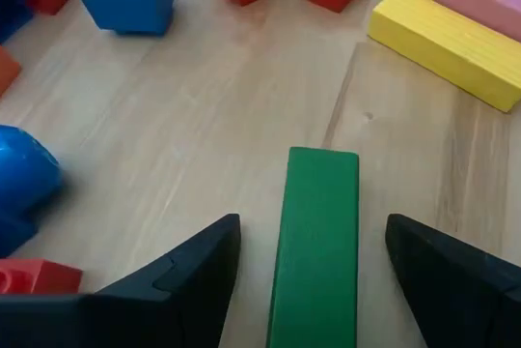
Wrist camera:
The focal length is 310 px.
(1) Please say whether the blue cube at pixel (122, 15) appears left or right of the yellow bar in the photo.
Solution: left
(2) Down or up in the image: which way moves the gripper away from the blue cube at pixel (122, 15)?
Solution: down
